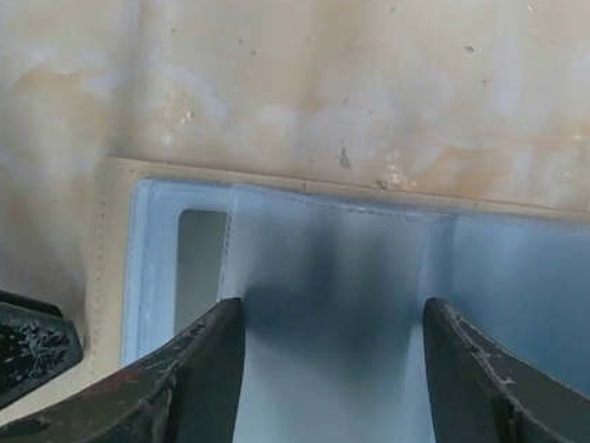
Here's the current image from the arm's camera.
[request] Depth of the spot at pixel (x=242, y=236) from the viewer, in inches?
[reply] 6.0 inches.
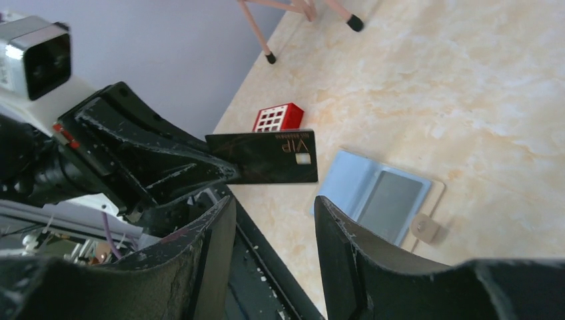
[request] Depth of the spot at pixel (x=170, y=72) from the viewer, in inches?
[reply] 27.8 inches.
